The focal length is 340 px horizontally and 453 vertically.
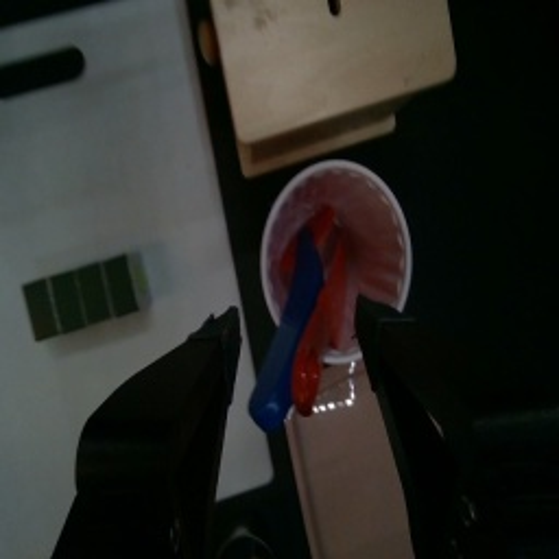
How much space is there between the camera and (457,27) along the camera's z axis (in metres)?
0.310
